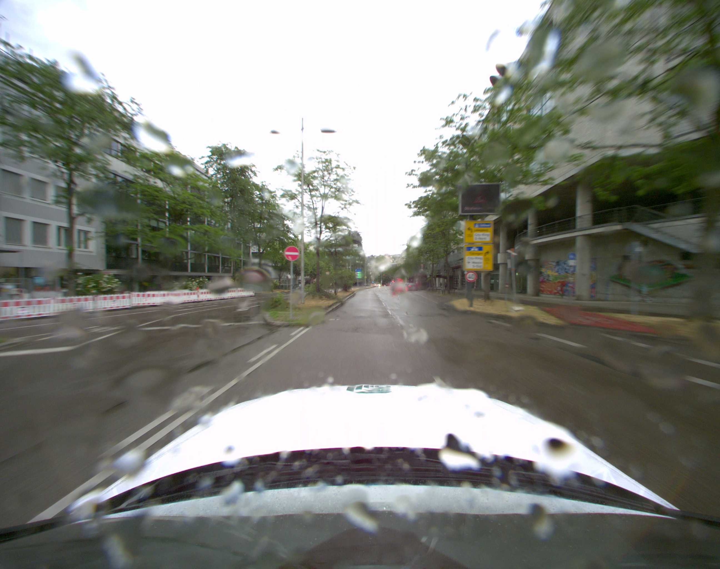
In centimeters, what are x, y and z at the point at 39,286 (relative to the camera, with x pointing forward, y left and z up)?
(1741, 2104, -23)

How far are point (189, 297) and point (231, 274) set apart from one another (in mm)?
22407

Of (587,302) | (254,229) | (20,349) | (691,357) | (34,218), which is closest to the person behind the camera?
(691,357)

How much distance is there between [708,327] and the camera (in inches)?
294

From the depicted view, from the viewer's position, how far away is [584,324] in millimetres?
9544

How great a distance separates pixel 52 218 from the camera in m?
20.5

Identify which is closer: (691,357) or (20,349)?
(691,357)

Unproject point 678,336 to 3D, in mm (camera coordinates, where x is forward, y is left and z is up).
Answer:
(7437, -8649, -1453)

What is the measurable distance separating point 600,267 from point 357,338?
66.2ft

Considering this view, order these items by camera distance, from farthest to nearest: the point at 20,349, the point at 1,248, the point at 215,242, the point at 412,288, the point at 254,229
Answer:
the point at 412,288
the point at 254,229
the point at 215,242
the point at 1,248
the point at 20,349

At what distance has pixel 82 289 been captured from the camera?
19.3m

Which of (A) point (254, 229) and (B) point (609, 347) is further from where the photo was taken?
(A) point (254, 229)

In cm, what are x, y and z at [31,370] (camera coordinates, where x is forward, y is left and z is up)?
(526, 651, -169)

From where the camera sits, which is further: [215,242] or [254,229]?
[254,229]

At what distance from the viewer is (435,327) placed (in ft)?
31.1

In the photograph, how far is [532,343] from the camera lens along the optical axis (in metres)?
6.77

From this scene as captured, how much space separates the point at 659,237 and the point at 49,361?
25416 millimetres

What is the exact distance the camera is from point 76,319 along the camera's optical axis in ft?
52.2

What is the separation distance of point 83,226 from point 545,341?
3320cm

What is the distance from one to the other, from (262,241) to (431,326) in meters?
42.6

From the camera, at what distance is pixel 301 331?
9139mm

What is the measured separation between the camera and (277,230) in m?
42.0

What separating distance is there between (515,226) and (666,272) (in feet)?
72.8
